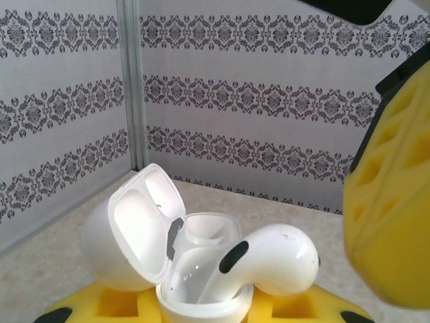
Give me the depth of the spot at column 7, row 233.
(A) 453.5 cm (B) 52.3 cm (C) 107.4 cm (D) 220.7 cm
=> (B) 52.3 cm
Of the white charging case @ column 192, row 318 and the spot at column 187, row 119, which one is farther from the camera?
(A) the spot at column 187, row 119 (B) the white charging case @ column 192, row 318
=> (A) the spot at column 187, row 119
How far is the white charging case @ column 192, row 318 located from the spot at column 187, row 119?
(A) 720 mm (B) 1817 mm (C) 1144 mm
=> (A) 720 mm
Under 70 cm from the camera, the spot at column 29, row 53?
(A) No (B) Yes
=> (B) Yes
